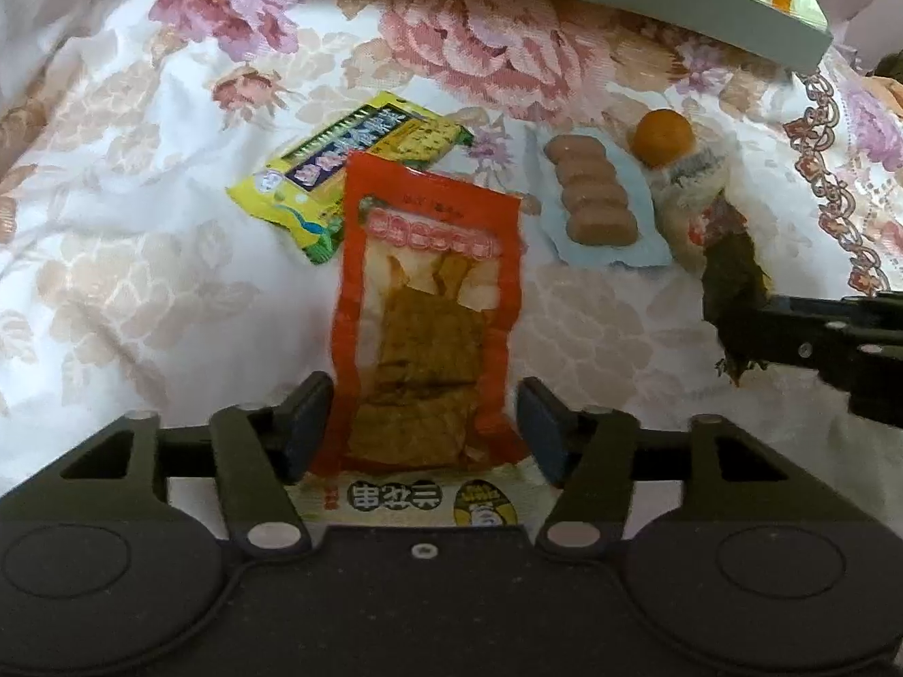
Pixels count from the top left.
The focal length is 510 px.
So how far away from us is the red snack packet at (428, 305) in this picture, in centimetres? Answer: 17.8 centimetres.
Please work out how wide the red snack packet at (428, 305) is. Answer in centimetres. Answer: 6.3 centimetres.
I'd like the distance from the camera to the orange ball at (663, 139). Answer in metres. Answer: 0.255 metres.
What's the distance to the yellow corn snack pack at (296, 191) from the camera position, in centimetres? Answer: 20.4 centimetres.
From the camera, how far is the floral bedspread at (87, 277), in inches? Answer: 6.2 inches.
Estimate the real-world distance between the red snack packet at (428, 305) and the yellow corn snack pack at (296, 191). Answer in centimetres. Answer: 7.4 centimetres.
